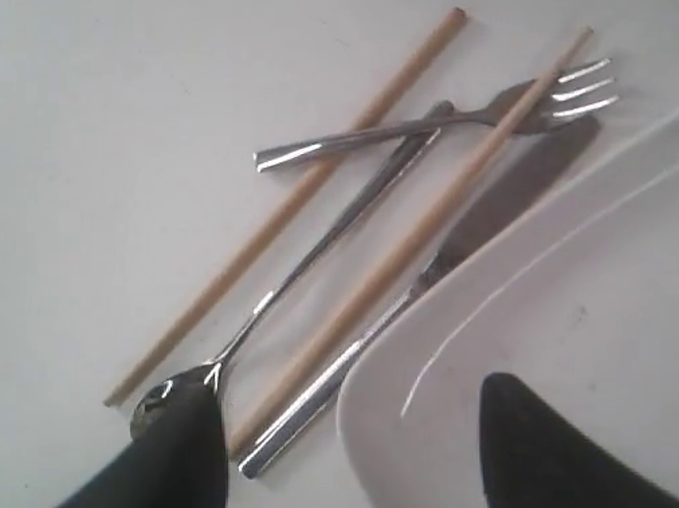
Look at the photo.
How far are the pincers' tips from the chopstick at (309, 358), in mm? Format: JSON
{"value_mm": 172}
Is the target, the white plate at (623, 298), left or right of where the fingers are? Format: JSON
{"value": "right"}
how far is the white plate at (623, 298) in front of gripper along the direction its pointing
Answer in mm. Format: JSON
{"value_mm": 152}
